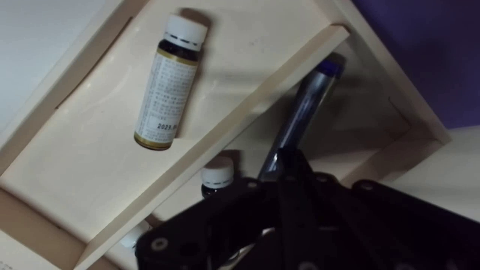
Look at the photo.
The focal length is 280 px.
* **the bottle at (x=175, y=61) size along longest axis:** 0.076 m
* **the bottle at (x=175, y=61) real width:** 0.023 m
